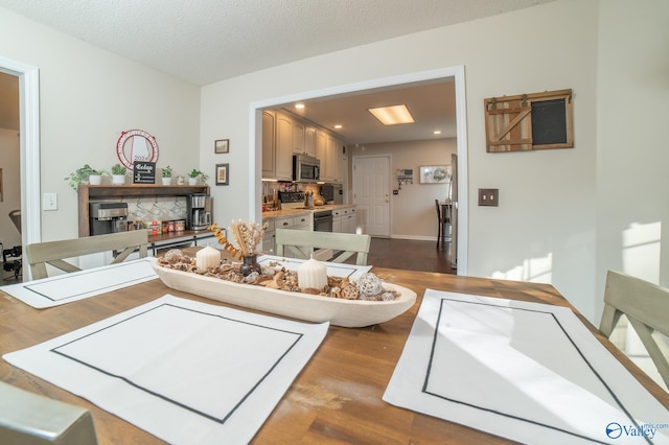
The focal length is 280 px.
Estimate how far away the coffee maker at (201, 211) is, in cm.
302.3
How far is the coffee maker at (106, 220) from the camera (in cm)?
227.1
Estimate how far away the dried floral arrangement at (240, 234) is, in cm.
101.7
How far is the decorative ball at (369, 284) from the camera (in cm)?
75.2
